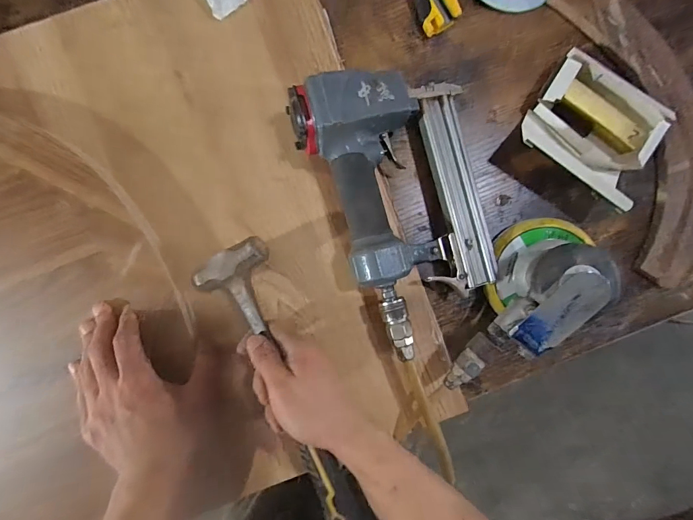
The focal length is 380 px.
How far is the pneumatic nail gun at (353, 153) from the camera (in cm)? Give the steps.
Edges: (288, 87), (413, 357)
Real span ≈ 28.4 cm
Span in the image = sqrt((413 - 288)^2 + (357 - 87)^2) = 298 px
Distance from the camera = focal length * real span / span in the image = 380 * 28.4 / 298 = 36.2 cm
